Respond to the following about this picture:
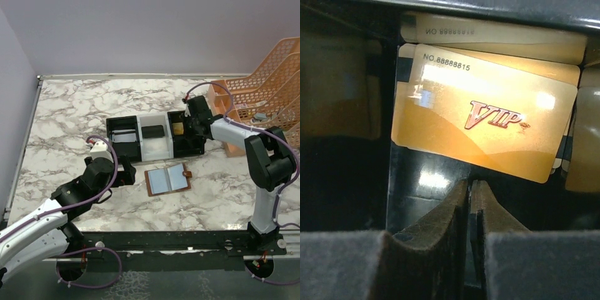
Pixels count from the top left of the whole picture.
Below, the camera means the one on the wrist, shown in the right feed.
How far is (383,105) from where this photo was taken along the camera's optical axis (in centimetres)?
14.4

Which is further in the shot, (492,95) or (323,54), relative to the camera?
(492,95)

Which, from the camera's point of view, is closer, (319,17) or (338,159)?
(319,17)

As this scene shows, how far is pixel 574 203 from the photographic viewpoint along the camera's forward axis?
0.11 m

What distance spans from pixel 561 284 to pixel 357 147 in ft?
0.38

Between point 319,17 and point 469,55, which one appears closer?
point 319,17

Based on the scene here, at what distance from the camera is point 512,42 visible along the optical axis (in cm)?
10.6

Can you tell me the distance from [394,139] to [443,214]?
0.07 meters

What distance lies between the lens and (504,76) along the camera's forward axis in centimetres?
13.1

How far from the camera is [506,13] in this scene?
7.4 cm

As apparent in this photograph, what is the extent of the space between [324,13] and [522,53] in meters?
0.08

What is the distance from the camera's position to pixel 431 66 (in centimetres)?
13.9

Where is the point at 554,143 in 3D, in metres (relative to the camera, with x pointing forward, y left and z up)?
(0.133, -0.054, 0.003)

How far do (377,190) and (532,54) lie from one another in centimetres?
10.8

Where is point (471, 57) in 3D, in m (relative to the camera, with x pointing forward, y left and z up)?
(0.133, -0.011, 0.046)

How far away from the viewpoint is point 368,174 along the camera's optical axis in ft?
0.47

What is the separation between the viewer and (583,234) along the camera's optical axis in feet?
0.10
